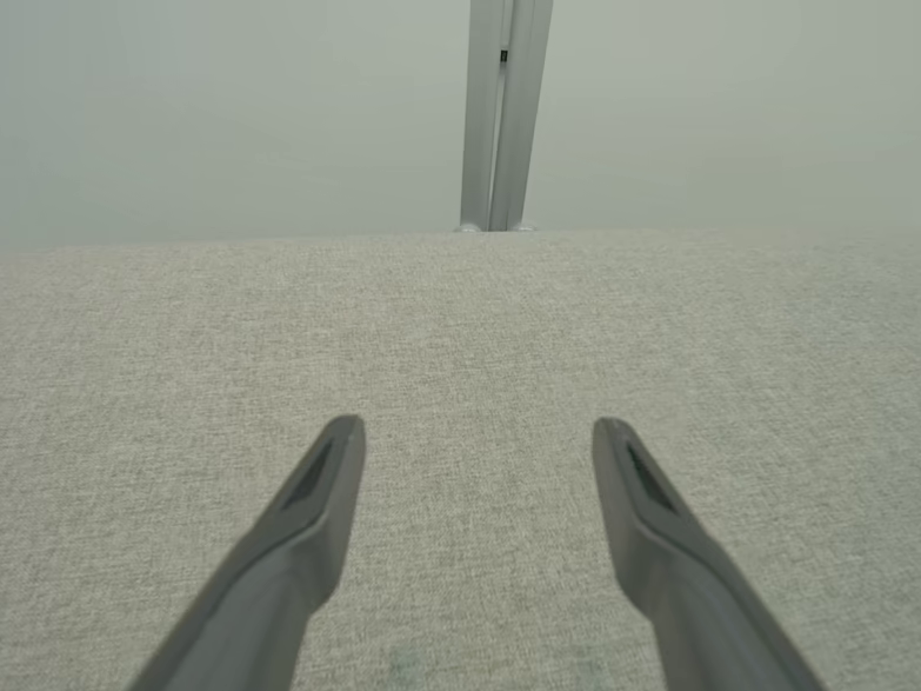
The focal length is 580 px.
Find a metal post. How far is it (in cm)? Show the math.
Pixel: (514, 112)
Edge pixels: (464, 112), (537, 116)
Size in pixels = sqrt((537 - 464)**2 + (116 - 112)**2) = 73 px
Real size ~ 7.7 cm
Depth = focal length * real size / size in pixels = 580 * 7.7 / 73 = 61.2 cm
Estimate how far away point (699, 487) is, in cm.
19.4
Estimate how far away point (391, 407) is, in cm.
21.6
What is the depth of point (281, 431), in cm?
20.4
